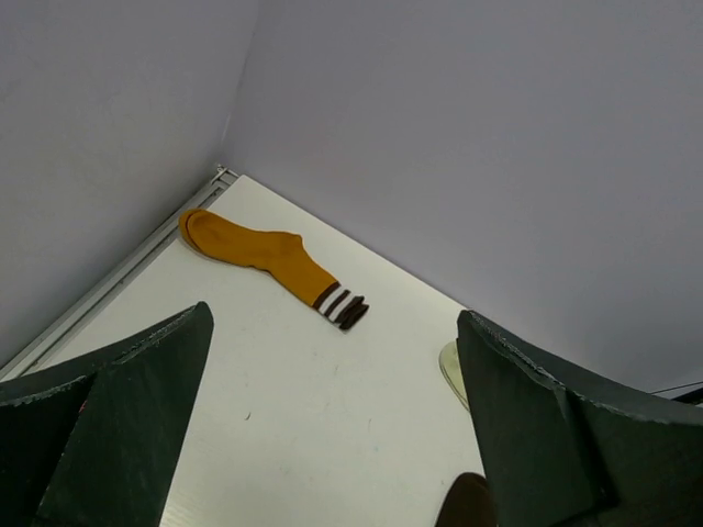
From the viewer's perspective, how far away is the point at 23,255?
401mm

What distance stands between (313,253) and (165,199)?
0.25m

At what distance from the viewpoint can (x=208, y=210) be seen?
0.70 m

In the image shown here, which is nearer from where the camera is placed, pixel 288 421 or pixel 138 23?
pixel 138 23

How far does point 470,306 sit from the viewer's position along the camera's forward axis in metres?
0.82

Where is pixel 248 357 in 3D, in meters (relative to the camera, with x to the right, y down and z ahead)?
(-0.134, 0.121, 0.569)

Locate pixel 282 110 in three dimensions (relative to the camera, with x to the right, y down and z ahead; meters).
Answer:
(-0.107, -0.249, 0.685)

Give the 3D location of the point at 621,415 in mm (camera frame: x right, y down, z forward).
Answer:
(39, 21, 61)

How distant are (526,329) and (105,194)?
72.5cm

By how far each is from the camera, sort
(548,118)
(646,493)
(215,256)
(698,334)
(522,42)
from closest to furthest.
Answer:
(646,493), (522,42), (548,118), (215,256), (698,334)

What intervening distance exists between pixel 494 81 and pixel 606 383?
0.56m

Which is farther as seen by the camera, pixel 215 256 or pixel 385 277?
pixel 385 277

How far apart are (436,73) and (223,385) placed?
493 millimetres

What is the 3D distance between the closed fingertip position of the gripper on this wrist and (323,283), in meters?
0.55

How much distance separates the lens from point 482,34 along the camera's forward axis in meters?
0.53

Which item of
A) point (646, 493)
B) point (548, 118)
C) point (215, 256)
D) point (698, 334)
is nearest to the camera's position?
point (646, 493)

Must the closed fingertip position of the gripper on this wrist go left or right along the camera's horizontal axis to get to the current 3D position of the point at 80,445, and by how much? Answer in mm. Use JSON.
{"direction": "left", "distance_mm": 44}

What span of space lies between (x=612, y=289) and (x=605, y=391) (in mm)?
731

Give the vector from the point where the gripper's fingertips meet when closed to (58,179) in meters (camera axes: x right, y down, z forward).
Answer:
(-0.260, -0.097, 0.240)

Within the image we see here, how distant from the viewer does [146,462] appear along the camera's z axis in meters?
0.10

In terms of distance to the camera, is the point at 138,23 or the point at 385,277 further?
the point at 385,277

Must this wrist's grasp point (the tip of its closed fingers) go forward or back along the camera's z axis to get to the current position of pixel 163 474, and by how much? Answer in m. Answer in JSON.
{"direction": "back", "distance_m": 0.037}

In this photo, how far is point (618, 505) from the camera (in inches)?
2.48

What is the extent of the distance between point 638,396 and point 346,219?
0.71 meters

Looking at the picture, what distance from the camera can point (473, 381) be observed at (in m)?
0.13

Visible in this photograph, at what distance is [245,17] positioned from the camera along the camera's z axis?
0.56m

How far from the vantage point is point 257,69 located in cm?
65.3
